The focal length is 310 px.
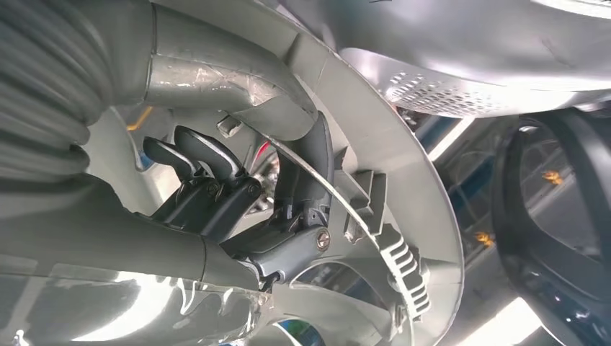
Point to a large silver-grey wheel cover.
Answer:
(403, 187)

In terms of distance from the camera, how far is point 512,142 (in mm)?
280
